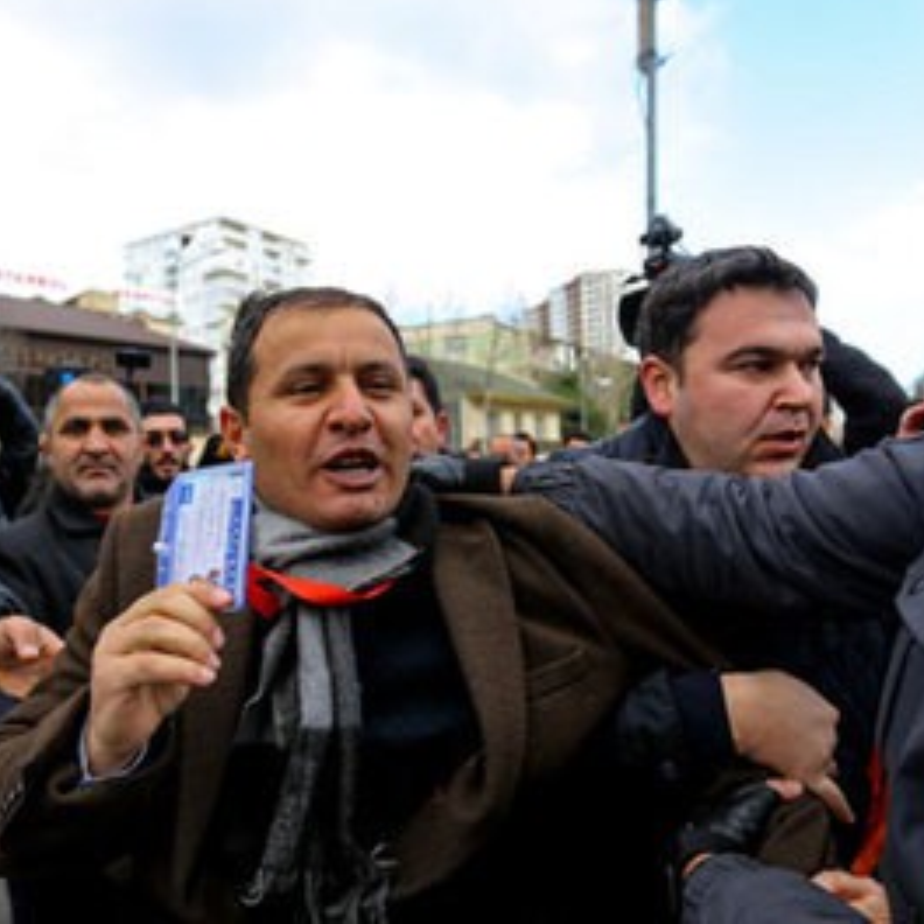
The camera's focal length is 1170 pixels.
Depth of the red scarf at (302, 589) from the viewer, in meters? ~1.092m
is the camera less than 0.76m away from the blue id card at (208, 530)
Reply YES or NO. NO
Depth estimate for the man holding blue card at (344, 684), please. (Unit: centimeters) ~107.7cm
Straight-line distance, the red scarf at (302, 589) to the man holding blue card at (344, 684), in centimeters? ~9.5cm
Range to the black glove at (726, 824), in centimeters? ~103.4cm
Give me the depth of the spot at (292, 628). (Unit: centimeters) ~111.0cm
